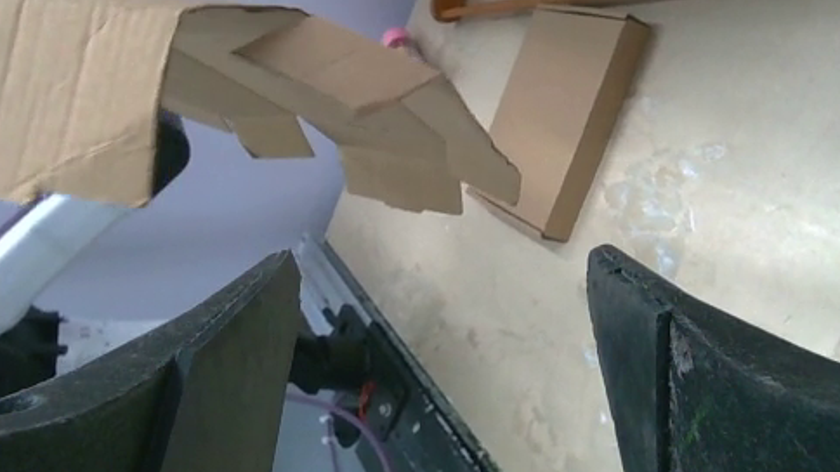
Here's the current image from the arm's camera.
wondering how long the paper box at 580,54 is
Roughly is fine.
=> 20 cm
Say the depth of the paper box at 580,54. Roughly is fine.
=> 61 cm
